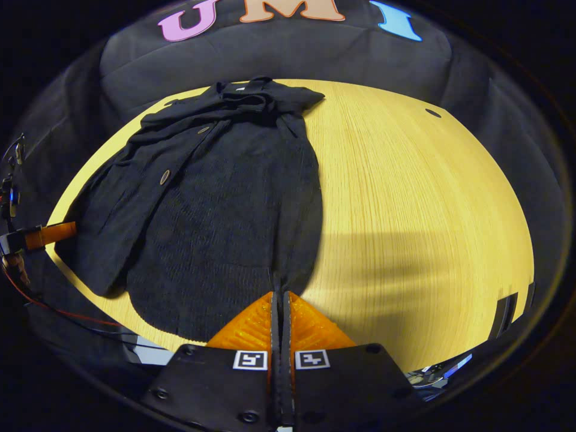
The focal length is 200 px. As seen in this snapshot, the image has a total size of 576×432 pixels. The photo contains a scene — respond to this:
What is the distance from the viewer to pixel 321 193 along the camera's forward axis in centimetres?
18.7

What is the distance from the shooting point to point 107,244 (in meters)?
0.155

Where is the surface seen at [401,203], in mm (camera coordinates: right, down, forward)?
(120, -18, 186)

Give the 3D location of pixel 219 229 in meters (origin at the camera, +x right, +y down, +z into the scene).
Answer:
(-0.060, 0.012, 0.167)

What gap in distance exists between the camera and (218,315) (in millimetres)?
125

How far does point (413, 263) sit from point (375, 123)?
280 millimetres

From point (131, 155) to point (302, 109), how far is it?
304 millimetres

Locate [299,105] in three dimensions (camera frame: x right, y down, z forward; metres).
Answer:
(0.022, -0.207, 0.279)

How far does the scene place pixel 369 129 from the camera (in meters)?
0.278

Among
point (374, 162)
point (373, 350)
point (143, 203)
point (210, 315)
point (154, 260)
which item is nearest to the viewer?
point (373, 350)

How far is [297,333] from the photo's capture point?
86mm

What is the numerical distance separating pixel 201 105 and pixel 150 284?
0.320 m

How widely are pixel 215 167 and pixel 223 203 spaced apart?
61 millimetres

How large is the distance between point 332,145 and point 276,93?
0.576 ft

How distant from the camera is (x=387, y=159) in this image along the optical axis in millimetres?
230

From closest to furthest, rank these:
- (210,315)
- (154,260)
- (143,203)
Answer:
1. (210,315)
2. (154,260)
3. (143,203)

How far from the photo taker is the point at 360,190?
195 millimetres

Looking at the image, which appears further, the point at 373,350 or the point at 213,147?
the point at 213,147

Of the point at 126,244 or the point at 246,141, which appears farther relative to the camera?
the point at 246,141

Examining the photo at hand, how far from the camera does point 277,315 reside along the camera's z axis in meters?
0.104

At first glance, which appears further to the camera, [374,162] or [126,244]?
[374,162]

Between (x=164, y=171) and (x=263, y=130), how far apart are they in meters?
0.146

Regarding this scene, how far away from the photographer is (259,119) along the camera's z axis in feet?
0.866
